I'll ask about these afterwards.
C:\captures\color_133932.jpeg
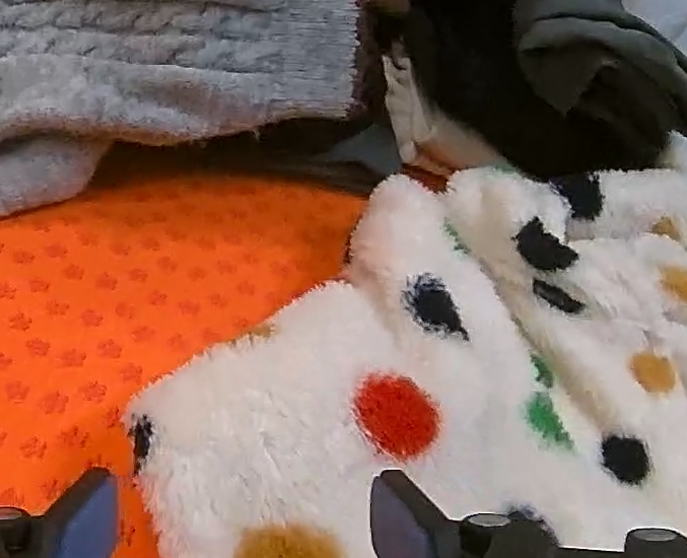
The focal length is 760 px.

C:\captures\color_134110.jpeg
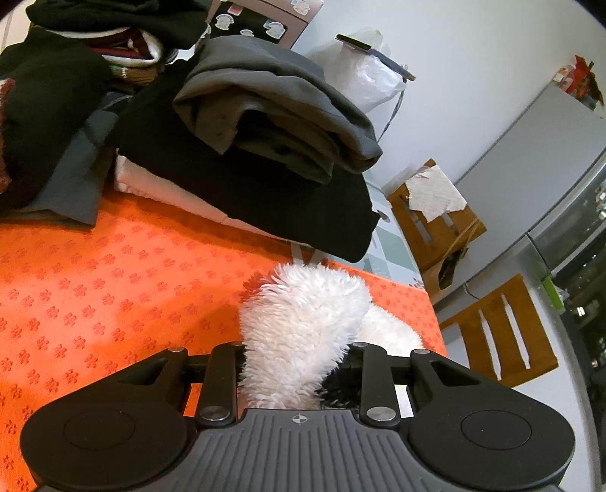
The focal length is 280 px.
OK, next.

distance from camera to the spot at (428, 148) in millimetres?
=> 1144mm.
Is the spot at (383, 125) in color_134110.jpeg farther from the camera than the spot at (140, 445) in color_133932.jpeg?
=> Yes.
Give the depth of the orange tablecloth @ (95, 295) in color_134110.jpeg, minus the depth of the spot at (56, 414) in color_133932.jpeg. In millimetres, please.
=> -110mm.
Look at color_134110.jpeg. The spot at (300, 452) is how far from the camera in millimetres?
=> 49mm.
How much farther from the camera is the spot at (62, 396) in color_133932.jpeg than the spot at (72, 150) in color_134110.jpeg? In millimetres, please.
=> 110mm.
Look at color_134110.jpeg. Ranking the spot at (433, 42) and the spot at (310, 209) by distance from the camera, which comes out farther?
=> The spot at (433, 42).
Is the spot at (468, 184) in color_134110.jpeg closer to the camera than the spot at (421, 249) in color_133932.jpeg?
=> No.
